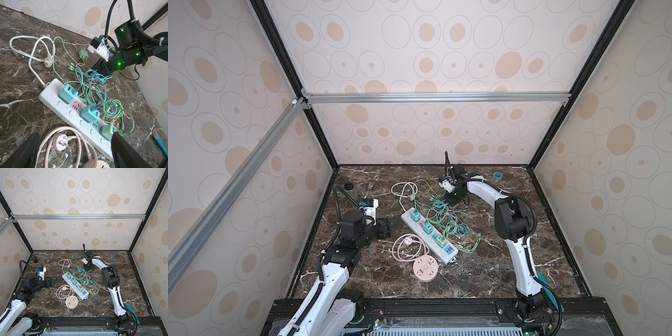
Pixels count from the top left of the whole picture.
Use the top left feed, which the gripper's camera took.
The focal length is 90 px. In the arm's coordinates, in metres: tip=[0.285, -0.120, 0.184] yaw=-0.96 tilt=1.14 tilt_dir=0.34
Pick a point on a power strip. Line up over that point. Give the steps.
Power strip: pixel (49, 93)
Where the gripper would land: (36, 147)
Error right in the picture ≈ 0.004 m
Error up in the picture ≈ 0.118 m
Picture right, in the arm's axes = (cos(yaw), sin(yaw)) = (cos(-0.96), sin(-0.96)) = (0.574, -0.819)
Picture up, in the arm's axes = (-sin(yaw), cos(yaw)) = (0.819, 0.574)
Move = error right * picture right + error up * picture up = 0.004 * (0.574, -0.819) + 0.118 * (0.819, 0.574) = (0.099, 0.064) m
Goal = tip + move = (0.285, -0.120) + (0.099, 0.064) = (0.384, -0.056) m
Length of the move = sqrt(0.099^2 + 0.064^2) = 0.118 m
Lined up to begin with (within 0.02 m)? 0.118 >= 0.02, so no
